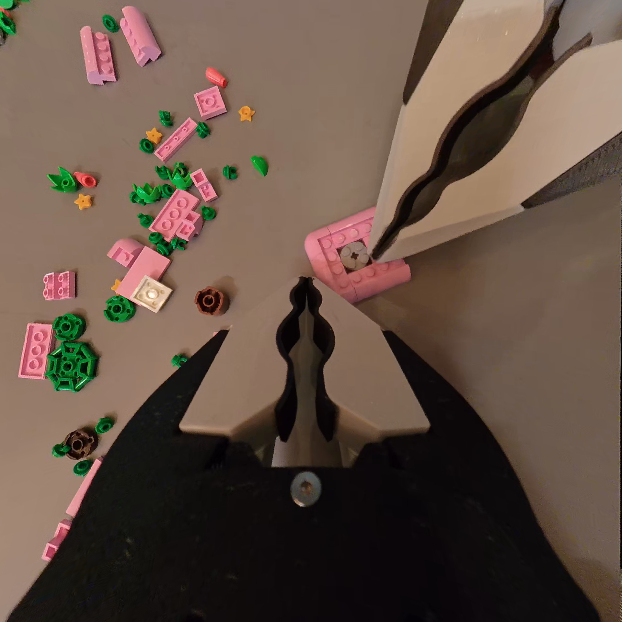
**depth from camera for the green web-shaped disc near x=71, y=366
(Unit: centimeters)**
15.0 cm

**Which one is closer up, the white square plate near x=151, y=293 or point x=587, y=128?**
point x=587, y=128

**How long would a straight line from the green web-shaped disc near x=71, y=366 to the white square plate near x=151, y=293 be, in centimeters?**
6.1 cm

